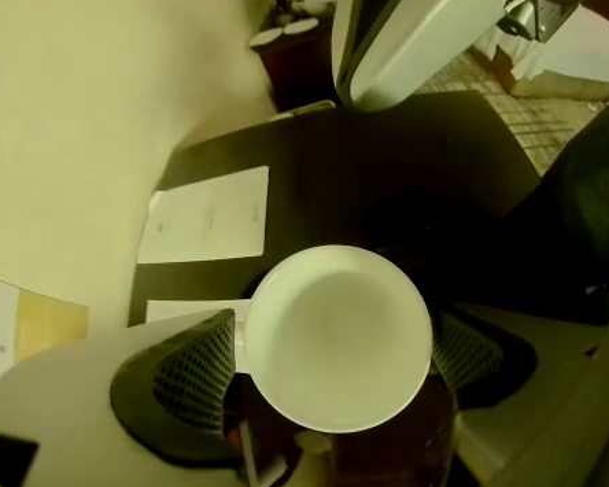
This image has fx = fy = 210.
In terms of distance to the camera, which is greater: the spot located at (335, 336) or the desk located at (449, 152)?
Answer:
desk
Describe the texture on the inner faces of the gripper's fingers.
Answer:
The inner faces of the dark fingers have a grid-like texture of small raised bumps or cells.
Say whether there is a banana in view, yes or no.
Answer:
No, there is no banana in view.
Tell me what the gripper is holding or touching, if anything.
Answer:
The gripper is holding a round white object that looks like a cup or bowl between its fingers.
